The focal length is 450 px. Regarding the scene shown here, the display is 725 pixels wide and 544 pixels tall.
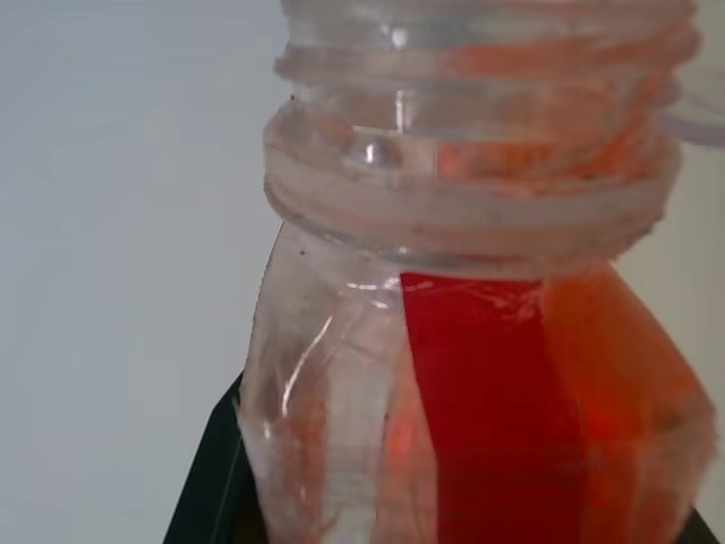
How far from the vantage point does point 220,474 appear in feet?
0.21

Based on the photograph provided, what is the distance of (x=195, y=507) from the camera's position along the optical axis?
6.0 centimetres

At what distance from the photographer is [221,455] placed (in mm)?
66

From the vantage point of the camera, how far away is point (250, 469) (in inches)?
2.64
